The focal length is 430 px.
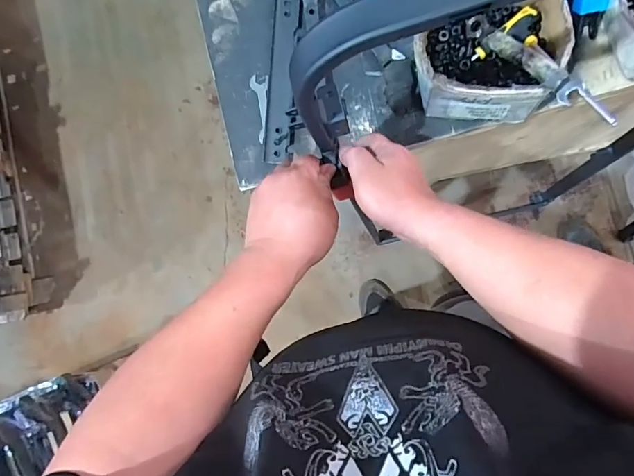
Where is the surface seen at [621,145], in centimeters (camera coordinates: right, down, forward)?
(56.1, -17.1, 80.1)

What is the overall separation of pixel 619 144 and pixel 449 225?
63.7 cm

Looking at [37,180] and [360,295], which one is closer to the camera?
[360,295]

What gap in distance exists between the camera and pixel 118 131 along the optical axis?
5.067ft

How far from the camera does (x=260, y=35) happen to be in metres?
0.623

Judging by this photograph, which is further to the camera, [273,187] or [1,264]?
[1,264]

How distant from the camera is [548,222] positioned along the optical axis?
4.296ft

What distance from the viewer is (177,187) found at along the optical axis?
1471 millimetres

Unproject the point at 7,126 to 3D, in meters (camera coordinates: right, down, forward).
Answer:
(-1.133, -0.407, 1.589)

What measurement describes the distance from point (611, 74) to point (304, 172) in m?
0.442

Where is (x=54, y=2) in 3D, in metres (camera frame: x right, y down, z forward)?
(-0.984, -0.882, 1.628)

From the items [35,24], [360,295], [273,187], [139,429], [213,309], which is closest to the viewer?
[139,429]

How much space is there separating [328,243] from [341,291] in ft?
3.180

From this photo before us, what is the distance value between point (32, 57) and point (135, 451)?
6.270 ft

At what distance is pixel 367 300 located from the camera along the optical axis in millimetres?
1313

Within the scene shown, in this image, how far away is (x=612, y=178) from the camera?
1285mm

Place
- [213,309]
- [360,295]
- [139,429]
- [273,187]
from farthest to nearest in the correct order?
1. [360,295]
2. [273,187]
3. [213,309]
4. [139,429]

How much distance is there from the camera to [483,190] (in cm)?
133.7

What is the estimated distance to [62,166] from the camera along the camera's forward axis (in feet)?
5.147

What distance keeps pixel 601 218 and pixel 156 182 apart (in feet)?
4.686

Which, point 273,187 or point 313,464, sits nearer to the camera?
point 313,464

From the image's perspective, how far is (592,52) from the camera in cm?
56.6

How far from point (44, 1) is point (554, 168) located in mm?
1908
